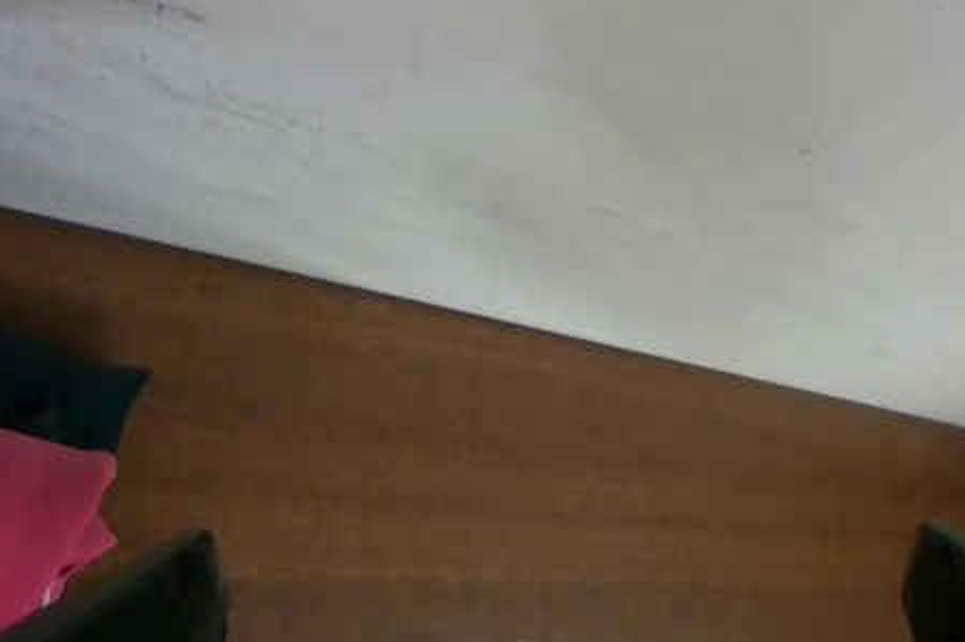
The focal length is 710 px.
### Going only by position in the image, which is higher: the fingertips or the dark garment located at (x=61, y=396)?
the dark garment located at (x=61, y=396)

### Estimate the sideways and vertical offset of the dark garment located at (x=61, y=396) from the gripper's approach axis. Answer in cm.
left by 19.6 centimetres; down by 7.4 centimetres

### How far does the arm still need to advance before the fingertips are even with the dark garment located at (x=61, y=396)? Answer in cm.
about 15.6 centimetres

